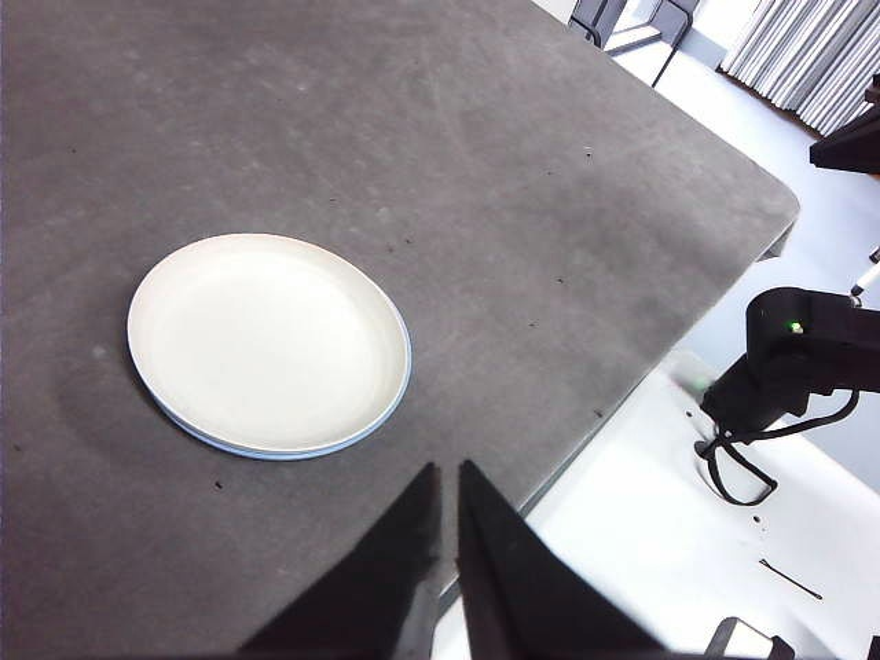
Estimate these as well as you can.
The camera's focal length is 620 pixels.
The breadth of the white plate near [263, 341] is about 8 inches.
The black arm mount lies at roughly 20 inches from the camera.
The real-world width of the blue plate near [356, 435] is close to 8 inches.
The camera is separated from the blue plate near [356, 435] by 18 inches.
